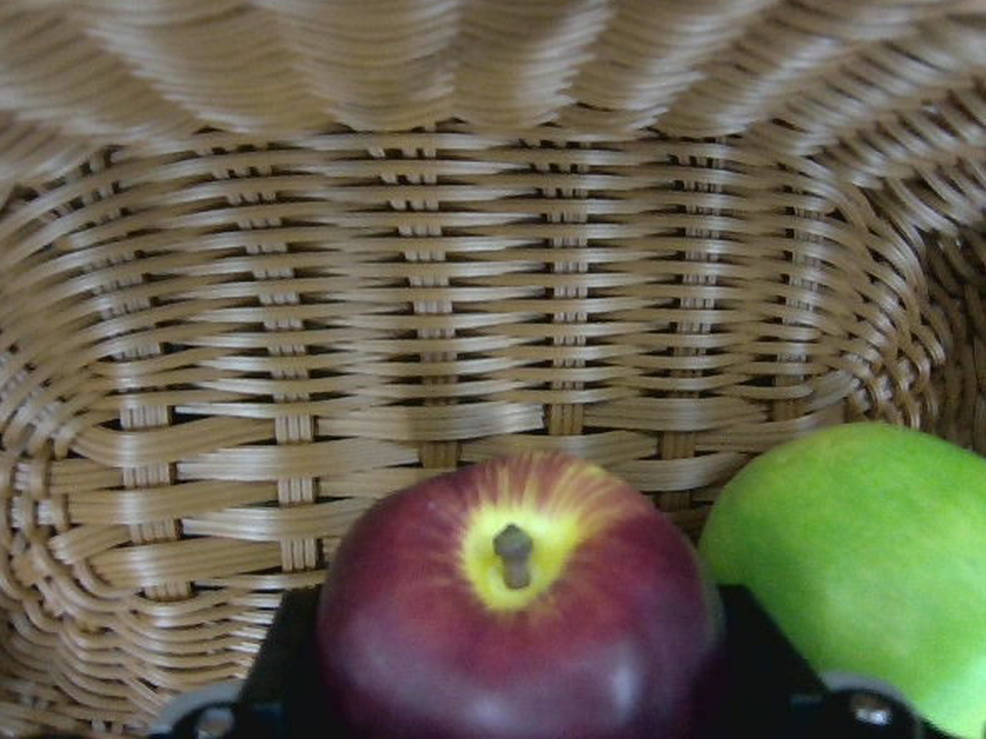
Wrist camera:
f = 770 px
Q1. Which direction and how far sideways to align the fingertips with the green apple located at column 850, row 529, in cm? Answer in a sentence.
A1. Compared with the fingertips, the green apple located at column 850, row 529 sits off to the side by 6.9 centimeters right.

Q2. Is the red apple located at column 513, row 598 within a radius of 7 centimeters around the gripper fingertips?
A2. Yes.

